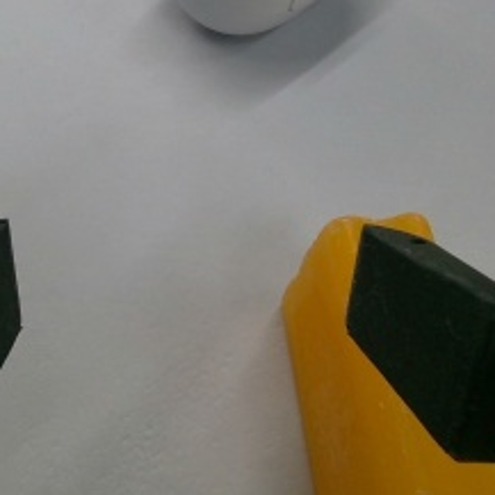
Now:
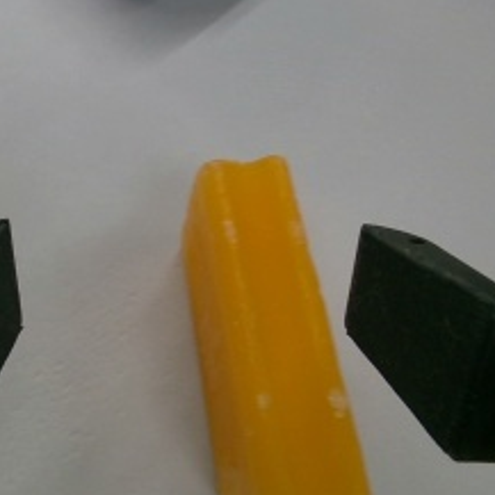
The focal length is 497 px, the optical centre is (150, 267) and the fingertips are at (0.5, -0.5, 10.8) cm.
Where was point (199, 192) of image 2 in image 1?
[323, 248]
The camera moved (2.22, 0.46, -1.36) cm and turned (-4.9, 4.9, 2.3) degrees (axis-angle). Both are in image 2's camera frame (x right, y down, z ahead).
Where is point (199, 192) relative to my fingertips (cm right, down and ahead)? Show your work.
In image 1: (323, 248)
Lens distortion: small
Corrected for the turn = (323, 248) rotated by (4.9, -4.9, -2.3) degrees = (276, 200)
Parallax in x = 276 - 199 = 77 px
Pixels from centre = 276 - 150 = 126 px
Depth = (focal length · move right - pixels from centre · move ahead) / parallax = (497 · 2.22 - 126 · (-1.36)) / 77 = (1103.34 - (-171.36)) / 77 = 1274.7 / 77 = 16.6 cm
Right of the camera = (x - centre x) · depth / focal length = (199 - 150) · 16.6 / 497 = 1.6 cm
Down from the camera = (y - centre y) · depth / focal length = (192 - 267) · 16.6 / 497 = -2.5 cm
Offset = (right, down, depth) - fingertips = (1.6, -2.5, 16.6) - (0.5, -0.5, 10.8) = (1.1, -2.0, 5.8) cm
Between the fingers? no
